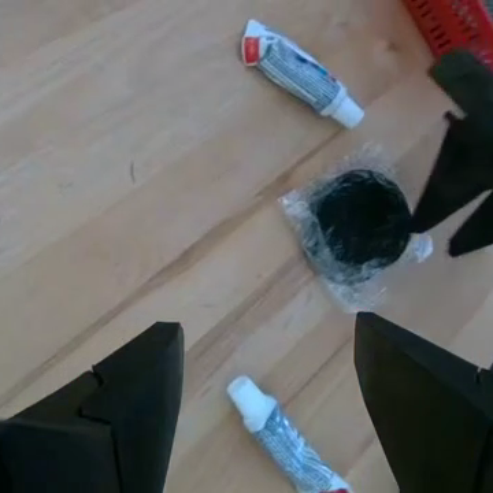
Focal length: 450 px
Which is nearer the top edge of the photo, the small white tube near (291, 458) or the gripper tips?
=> the gripper tips
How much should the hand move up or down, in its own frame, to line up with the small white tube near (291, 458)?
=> down by 14.6 centimetres
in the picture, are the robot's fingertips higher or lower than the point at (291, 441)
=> higher
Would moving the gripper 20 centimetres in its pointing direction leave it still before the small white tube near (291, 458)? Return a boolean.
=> false
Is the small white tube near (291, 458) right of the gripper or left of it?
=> right
